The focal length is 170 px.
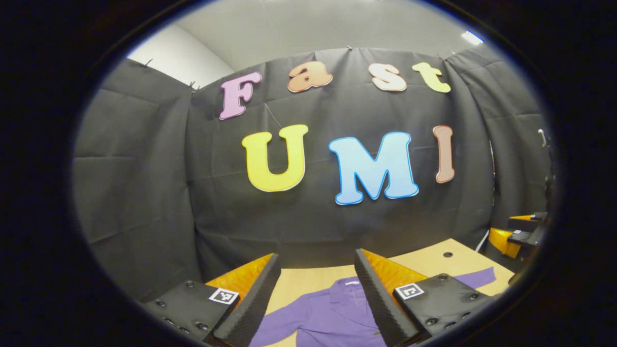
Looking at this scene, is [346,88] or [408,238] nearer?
[408,238]

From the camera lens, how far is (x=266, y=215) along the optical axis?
810 millimetres

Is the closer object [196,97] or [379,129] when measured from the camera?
[379,129]

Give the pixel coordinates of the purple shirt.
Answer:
[326,318]

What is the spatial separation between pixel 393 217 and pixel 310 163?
20.43 inches

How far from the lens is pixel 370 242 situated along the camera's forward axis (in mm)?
703

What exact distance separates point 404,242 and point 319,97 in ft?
3.359

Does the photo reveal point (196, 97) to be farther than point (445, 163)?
Yes

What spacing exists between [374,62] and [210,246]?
182.2cm

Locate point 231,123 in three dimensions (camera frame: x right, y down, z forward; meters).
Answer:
(-0.506, -0.374, 0.937)

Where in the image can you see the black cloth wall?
[140,186]

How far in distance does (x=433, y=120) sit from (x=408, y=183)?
1.550 feet

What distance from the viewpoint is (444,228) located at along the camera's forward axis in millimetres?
647

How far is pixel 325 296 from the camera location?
457 mm

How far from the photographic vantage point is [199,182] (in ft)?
3.022

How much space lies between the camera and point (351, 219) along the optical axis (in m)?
0.733

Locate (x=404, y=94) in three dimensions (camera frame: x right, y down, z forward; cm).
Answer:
(55.8, -53.5, 72.1)

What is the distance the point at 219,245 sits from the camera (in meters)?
0.850

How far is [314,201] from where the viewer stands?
77.9 centimetres

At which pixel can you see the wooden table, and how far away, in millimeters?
(435,259), 510 millimeters
